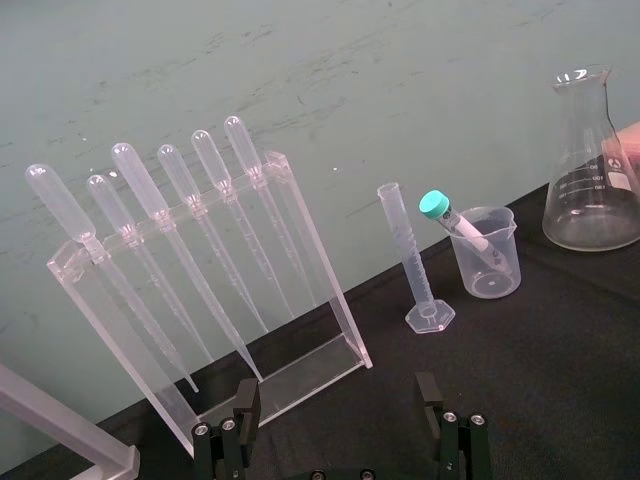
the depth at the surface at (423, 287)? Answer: around 314 mm
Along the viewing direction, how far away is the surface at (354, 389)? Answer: around 303 mm
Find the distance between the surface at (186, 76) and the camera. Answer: around 528 mm
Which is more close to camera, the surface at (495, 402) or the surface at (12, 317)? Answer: the surface at (495, 402)
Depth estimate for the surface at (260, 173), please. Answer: around 283 mm
